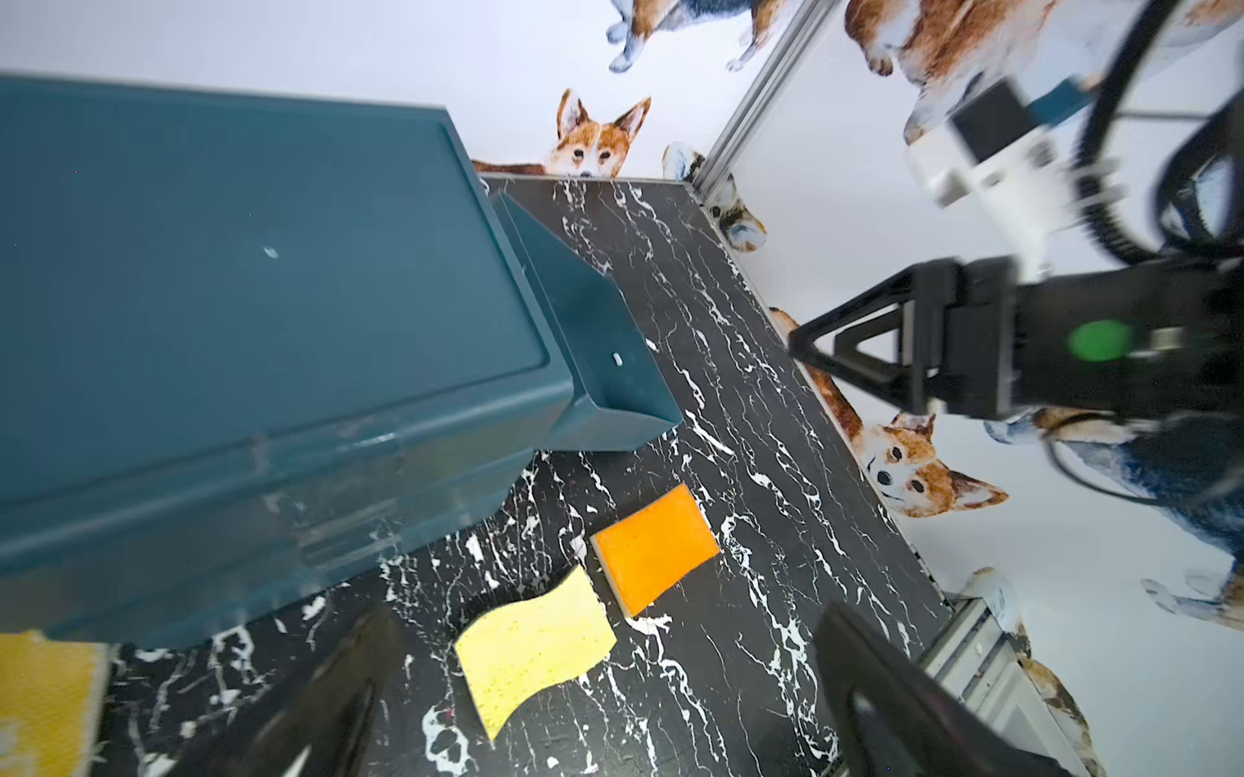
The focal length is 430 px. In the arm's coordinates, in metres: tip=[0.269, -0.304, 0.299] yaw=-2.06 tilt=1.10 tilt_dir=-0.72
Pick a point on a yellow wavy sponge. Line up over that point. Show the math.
Yellow wavy sponge: at (535, 649)
Spot straight below the gripper: (444, 664)
Offset right in the picture ~ 0.061 m
Offset up in the picture ~ 0.009 m
Picture right, in the arm's axes = (cos(yaw), sin(yaw)) = (cos(-2.06), sin(-2.06)) = (-0.470, -0.883)
Picture up, in the arm's axes = (-sin(yaw), cos(yaw)) = (0.883, -0.470)
Move = offset right * picture right + offset up * picture up = 0.061 * (-0.470, -0.883) + 0.009 * (0.883, -0.470) = (-0.021, -0.058) m
Goal = tip + move = (0.269, -0.304) + (-0.021, -0.058) = (0.248, -0.362) m
Length of the move = sqrt((-0.021)**2 + (-0.058)**2) = 0.062 m
Lined up before the move (within 0.02 m)? 0.062 >= 0.02, so no
